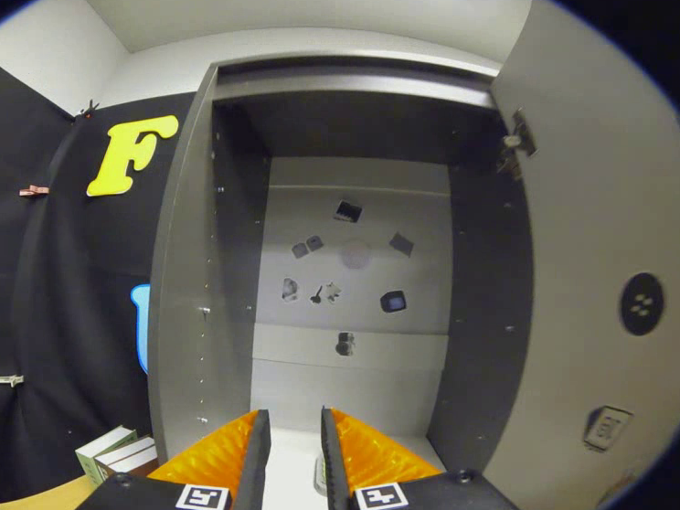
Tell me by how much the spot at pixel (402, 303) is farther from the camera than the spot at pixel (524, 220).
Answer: 8.9 inches
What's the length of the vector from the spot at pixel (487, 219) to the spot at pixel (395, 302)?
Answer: 8.7 inches
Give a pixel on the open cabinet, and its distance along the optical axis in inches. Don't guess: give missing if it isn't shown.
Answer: (183, 307), 10.4 inches
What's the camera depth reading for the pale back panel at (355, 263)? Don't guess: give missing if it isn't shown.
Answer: 20.0 inches
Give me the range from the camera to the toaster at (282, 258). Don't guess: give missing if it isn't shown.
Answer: missing
